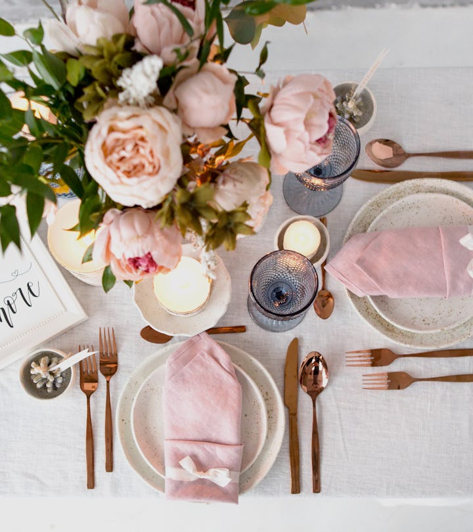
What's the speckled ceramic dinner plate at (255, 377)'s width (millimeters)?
255 millimeters
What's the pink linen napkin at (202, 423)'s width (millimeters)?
113 millimeters
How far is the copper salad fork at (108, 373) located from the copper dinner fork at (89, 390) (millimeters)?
38 millimeters
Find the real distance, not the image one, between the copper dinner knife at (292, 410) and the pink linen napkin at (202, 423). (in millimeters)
141 millimeters
